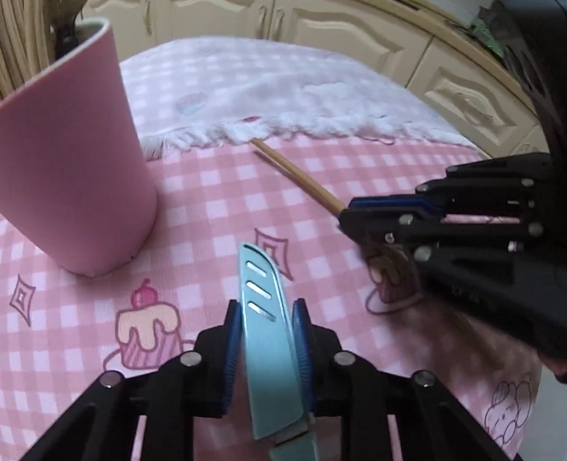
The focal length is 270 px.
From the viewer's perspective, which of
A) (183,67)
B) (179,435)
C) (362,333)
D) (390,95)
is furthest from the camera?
(390,95)

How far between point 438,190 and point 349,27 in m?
0.64

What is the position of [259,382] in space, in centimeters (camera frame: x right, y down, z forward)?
(-0.9, 6.2, 9.6)

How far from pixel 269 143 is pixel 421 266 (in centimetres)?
13.9

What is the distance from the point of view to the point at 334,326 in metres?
0.14

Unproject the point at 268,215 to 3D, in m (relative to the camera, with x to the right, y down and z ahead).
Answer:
(-0.009, -0.009, 0.160)

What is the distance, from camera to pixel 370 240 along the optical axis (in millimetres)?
141

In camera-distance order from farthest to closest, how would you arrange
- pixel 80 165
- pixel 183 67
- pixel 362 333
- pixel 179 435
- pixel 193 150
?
pixel 183 67, pixel 193 150, pixel 362 333, pixel 80 165, pixel 179 435

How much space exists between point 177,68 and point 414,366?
32.1 centimetres

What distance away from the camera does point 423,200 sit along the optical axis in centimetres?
12.8

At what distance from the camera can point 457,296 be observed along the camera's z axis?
77 millimetres

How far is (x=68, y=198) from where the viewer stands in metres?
0.07

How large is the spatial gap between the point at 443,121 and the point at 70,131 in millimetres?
362

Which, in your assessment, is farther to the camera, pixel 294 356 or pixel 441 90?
pixel 441 90

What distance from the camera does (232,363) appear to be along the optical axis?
83mm

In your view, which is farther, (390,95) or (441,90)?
(441,90)

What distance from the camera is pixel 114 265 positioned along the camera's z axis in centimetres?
12.2

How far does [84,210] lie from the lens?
0.09 meters

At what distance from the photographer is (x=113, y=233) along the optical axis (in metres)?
0.11

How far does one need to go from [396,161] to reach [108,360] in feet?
0.81

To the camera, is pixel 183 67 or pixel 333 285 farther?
pixel 183 67

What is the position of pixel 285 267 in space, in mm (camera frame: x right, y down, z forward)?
(1, 20, 146)
